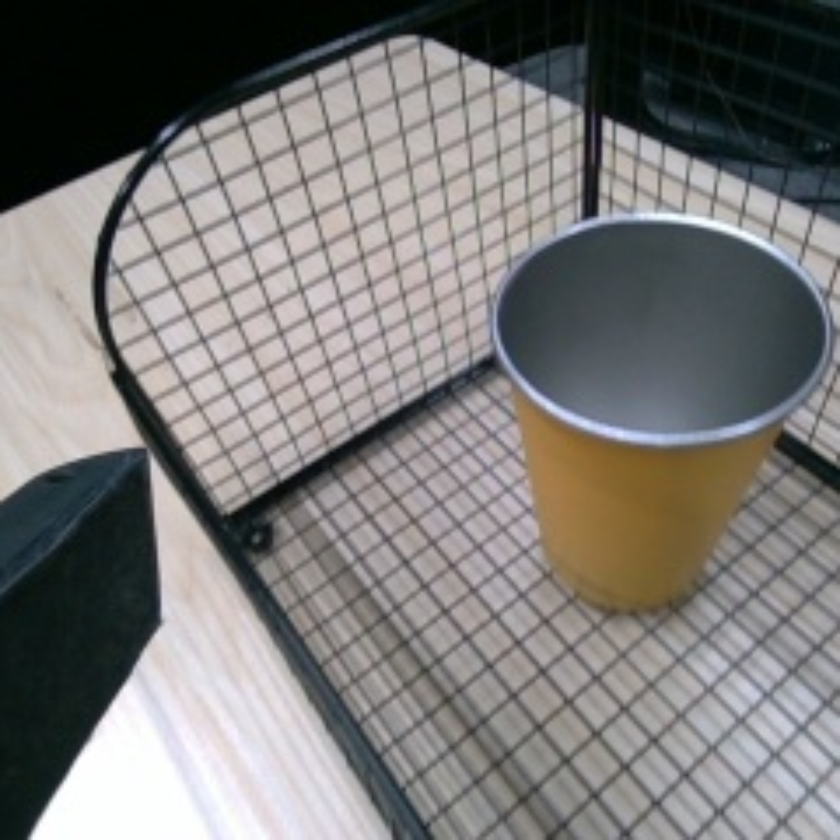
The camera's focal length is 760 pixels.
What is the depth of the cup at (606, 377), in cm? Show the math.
Real size: about 7.9 cm
Opposite edges: (498, 309), (756, 471)
Size in the image = sqrt((756 - 498)^2 + (471 - 309)^2) = 305 px
Depth = focal length * real size / size in the image = 760 * 7.9 / 305 = 19.7 cm
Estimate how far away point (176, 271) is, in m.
0.429
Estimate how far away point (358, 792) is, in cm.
24.2
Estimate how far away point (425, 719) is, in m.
0.252
